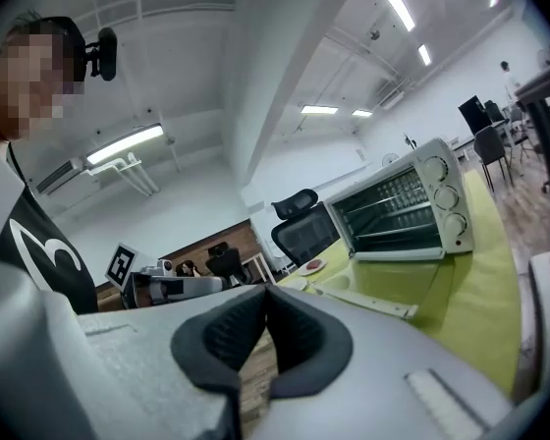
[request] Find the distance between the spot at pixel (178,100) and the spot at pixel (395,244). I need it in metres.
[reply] about 3.01 m
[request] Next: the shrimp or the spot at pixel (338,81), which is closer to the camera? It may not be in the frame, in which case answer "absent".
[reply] absent
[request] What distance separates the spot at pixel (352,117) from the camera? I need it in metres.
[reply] about 4.22 m
